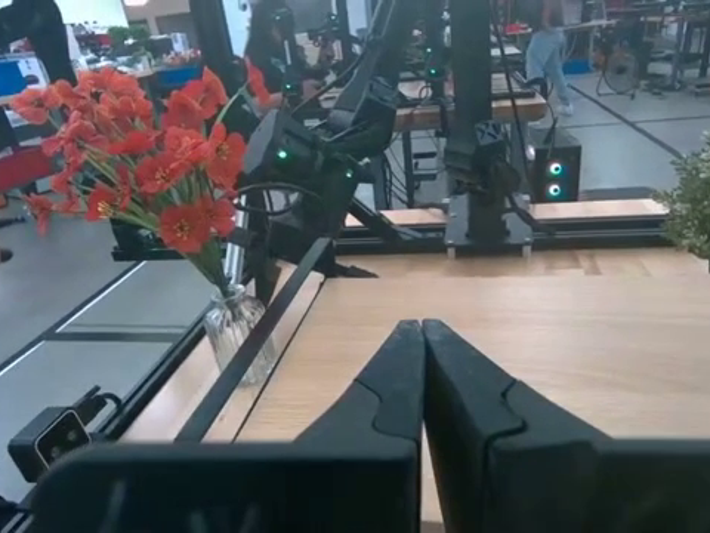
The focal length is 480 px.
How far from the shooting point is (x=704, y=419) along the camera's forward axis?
0.641 feet

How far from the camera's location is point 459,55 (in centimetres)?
58.7

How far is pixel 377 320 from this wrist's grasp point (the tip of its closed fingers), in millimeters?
194

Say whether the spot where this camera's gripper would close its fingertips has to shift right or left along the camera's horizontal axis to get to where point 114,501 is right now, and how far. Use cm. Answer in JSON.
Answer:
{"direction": "left", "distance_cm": 3.3}

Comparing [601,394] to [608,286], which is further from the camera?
[608,286]

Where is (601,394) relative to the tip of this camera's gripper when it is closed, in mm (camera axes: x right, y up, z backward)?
(100, -42, -110)

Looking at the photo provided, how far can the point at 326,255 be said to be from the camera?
1.169 ft

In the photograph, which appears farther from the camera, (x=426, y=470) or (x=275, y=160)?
(x=275, y=160)

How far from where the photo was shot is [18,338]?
98.92 inches

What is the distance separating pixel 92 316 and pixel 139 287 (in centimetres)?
30.3

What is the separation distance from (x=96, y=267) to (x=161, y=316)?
111.4cm

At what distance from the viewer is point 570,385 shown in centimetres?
22.6

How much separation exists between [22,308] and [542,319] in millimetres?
3248

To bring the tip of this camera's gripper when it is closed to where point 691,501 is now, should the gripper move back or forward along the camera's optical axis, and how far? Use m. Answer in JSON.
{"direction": "back", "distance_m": 0.076}

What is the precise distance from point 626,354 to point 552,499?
233 millimetres

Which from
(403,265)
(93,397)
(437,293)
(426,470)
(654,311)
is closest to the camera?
(426,470)

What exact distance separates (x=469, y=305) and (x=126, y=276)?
3112 mm

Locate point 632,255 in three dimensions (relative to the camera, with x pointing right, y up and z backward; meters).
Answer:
(0.370, 0.015, -0.616)

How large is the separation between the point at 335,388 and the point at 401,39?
427 mm

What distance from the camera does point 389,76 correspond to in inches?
21.01

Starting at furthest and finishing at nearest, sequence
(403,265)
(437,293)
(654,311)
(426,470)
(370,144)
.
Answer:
1. (403,265)
2. (370,144)
3. (437,293)
4. (654,311)
5. (426,470)

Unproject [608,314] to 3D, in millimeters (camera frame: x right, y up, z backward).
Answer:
(150, -28, -273)

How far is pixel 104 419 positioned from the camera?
1.529 feet

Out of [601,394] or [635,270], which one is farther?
[635,270]

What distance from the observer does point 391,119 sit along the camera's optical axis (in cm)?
54.2

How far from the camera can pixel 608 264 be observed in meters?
0.607

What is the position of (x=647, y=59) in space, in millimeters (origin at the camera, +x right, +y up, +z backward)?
(2528, 1785, -3959)
